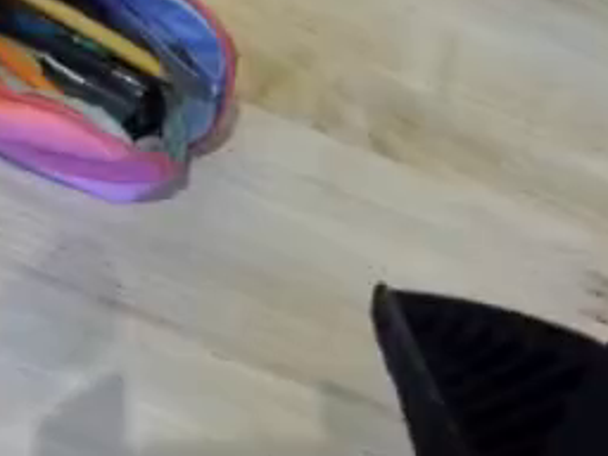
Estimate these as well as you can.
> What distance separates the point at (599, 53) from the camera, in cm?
The point at (599, 53) is at a depth of 54.8 cm.
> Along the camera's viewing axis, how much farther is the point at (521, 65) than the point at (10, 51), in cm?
The difference in camera distance, the point at (521, 65) minus the point at (10, 51), is 10.8 cm.
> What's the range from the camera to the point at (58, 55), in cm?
The camera is separated from the point at (58, 55) by 44.3 cm.
